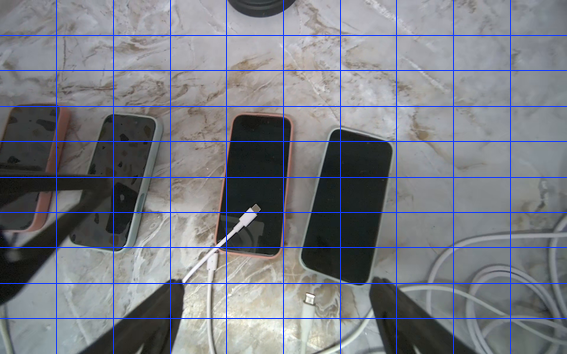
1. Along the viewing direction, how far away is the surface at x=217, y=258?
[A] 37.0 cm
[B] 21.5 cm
B
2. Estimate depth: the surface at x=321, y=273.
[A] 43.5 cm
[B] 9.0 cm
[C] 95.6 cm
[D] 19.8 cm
D
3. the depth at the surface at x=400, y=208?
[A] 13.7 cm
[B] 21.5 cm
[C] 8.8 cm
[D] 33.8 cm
B
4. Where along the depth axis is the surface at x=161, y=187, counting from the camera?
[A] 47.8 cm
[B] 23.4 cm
B
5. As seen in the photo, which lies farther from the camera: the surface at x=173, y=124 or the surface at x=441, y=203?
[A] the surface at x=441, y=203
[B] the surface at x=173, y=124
B
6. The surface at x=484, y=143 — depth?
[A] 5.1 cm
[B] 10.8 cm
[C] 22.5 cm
C
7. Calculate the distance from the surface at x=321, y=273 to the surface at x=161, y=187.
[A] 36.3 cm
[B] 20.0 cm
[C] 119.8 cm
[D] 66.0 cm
B
